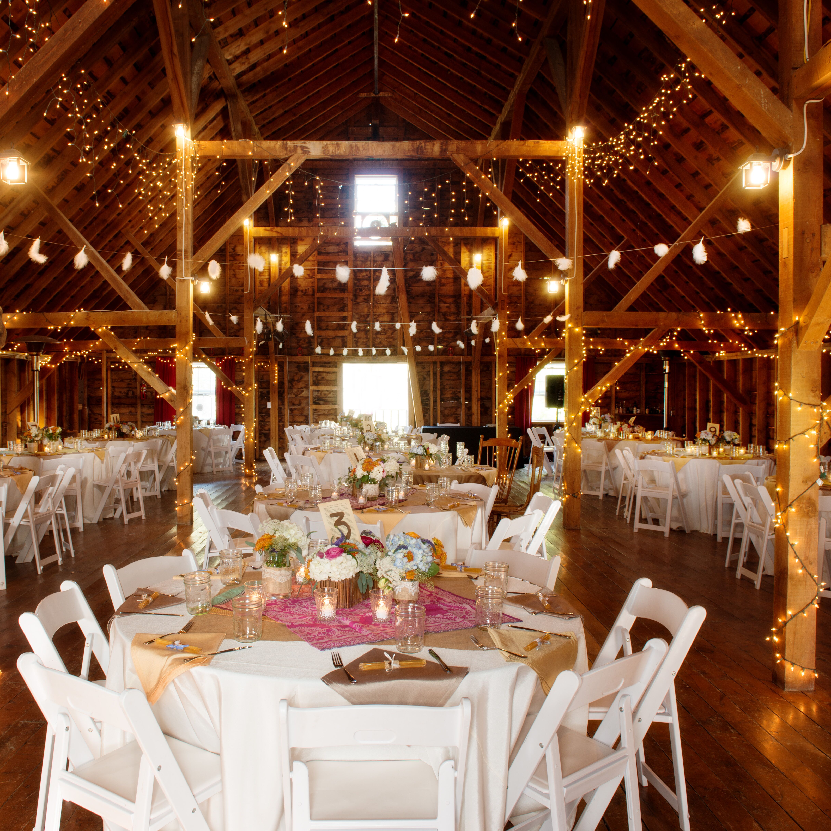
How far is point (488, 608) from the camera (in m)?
2.438
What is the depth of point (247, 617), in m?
2.330
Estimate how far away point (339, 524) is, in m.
3.289
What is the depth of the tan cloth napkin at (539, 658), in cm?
227.7
